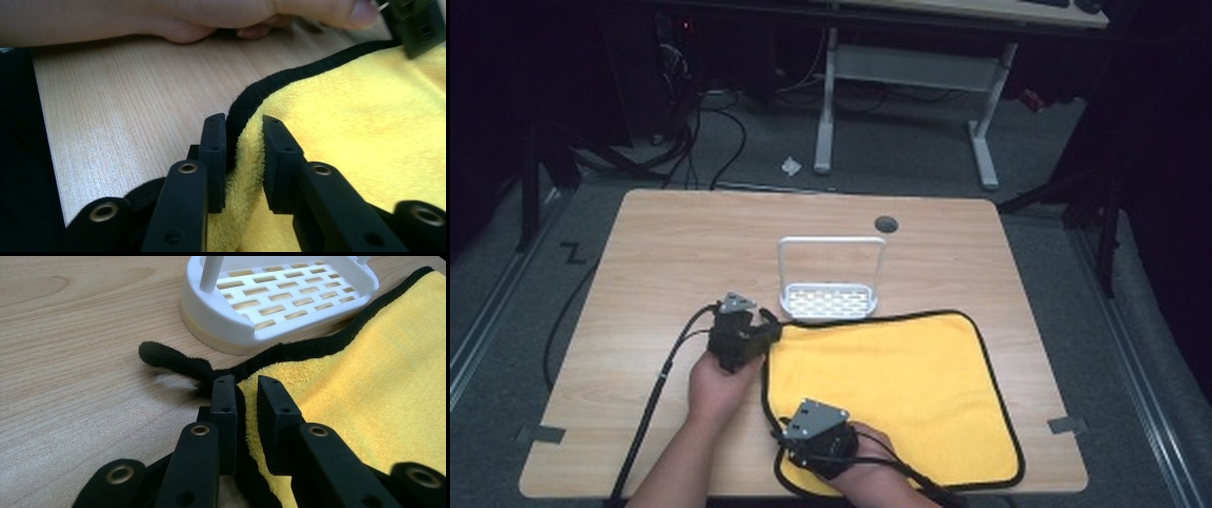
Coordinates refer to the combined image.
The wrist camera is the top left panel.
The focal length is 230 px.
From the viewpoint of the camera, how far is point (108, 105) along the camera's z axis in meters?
0.136

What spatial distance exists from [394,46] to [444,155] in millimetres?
97

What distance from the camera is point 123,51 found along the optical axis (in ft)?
0.520

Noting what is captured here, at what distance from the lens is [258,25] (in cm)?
16.4

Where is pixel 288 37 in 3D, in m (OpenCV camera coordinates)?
(0.053, -0.071, 0.181)

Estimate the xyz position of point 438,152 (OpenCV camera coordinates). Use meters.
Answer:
(0.111, 0.014, 0.117)

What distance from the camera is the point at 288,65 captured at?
165mm

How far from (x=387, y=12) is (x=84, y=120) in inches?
8.55

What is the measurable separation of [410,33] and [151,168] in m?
0.186

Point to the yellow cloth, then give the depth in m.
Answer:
(368,105), 0.136 m

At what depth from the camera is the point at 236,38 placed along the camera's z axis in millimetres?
175

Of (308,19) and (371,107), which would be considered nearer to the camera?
(371,107)

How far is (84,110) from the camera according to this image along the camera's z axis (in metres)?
0.132

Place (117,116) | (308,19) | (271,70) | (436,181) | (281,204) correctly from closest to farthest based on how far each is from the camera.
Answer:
(281,204)
(436,181)
(117,116)
(271,70)
(308,19)

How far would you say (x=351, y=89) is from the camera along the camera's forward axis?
143 mm

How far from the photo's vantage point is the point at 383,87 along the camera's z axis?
15.1 cm

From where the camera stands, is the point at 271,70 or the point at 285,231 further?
the point at 271,70

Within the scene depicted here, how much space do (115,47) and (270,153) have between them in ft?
0.452
